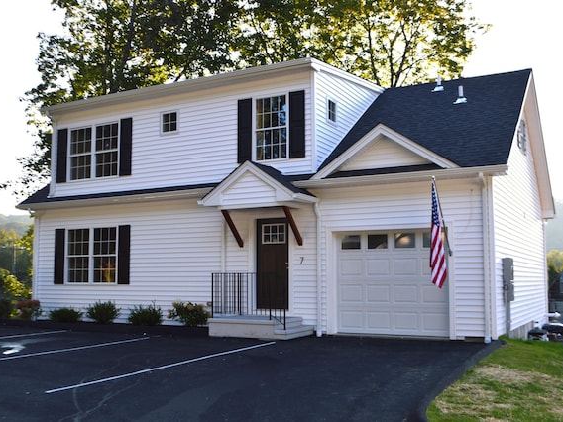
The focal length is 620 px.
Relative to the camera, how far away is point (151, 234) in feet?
51.5

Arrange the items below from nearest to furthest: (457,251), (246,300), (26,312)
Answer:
(457,251) → (246,300) → (26,312)

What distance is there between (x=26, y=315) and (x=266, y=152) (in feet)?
26.5

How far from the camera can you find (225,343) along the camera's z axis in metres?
12.3

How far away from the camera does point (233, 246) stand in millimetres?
14468

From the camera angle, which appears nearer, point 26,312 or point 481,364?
point 481,364

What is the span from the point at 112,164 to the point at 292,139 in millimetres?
5586

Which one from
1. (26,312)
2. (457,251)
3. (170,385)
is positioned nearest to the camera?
(170,385)

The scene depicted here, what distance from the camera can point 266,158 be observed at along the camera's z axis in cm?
1465

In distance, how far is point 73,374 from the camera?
9.14m

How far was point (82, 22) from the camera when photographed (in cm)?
2561

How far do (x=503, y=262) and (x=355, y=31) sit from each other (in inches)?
640

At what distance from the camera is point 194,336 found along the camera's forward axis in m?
13.7

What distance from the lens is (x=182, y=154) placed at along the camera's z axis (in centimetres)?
1571

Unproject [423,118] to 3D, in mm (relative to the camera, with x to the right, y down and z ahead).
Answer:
(3288, -2142, 14472)

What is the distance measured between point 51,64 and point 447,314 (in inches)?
757

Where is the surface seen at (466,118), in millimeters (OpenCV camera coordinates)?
(4072, -2042, 13798)

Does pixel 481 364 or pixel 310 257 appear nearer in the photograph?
pixel 481 364

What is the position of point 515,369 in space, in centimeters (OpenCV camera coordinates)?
(333, 225, 892)

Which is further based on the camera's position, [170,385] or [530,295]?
[530,295]

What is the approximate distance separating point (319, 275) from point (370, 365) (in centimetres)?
403

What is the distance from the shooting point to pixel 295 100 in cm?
1421

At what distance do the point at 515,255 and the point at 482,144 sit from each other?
318 centimetres
